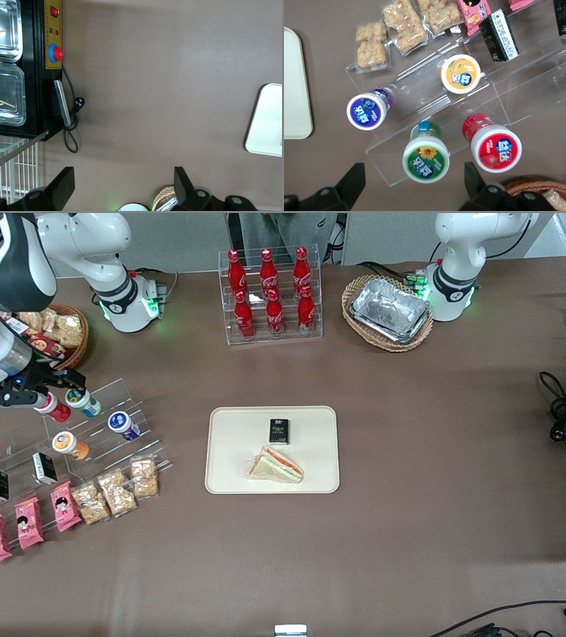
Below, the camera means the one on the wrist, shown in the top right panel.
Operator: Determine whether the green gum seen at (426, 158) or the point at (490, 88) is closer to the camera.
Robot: The green gum seen at (426, 158).
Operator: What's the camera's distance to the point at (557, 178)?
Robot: 45.2 centimetres.
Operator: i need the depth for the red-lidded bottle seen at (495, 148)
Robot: 19.1 centimetres.
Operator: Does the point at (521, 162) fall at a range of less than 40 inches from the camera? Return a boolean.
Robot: True
